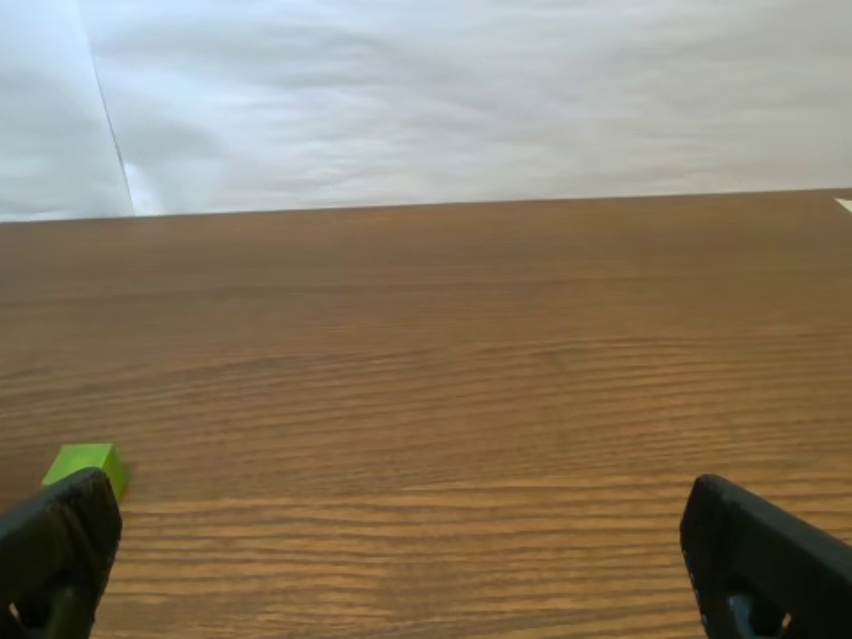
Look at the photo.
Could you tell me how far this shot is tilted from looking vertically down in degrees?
roughly 56 deg
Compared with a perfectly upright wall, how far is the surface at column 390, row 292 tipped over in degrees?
roughly 90 deg
